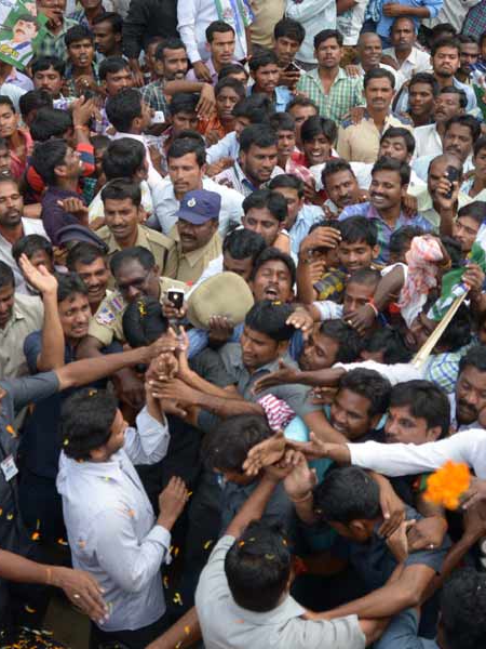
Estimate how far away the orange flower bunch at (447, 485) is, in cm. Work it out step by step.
Edges: (455, 461), (440, 507)
Real span ≈ 19.3 cm
Span in the image = √((455 - 440)² + (507 - 461)²) = 48 px
Focal length ≈ 1080 px
Depth = focal length × real span / span in the image = 1080 × 19.3 / 48 = 434.2 cm
